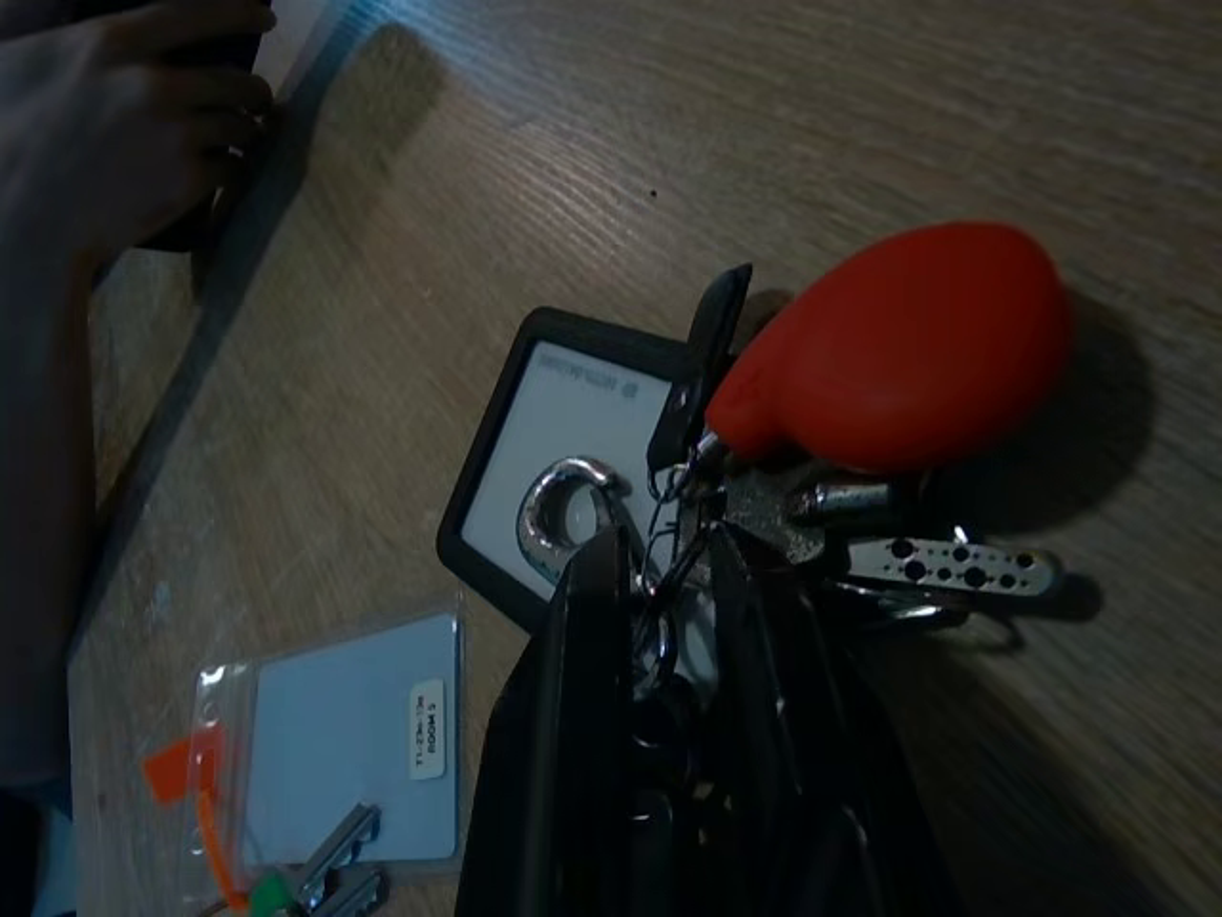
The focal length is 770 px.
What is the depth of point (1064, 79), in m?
0.118
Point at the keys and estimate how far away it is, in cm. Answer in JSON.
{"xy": [841, 528], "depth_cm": 10.7}
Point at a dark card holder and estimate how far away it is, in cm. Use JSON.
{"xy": [554, 447], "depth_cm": 16.5}
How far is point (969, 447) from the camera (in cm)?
9.1
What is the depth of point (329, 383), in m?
0.258
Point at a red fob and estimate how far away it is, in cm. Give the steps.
Pixel: (898, 352)
Edges: (725, 446), (1060, 279)
Size in the image = sqrt((1060 - 725)**2 + (446 - 279)**2) = 374 px
Physical size ~ 4.8 cm
Depth = focal length * physical size / size in the image = 770 * 4.8 / 374 = 9.9 cm
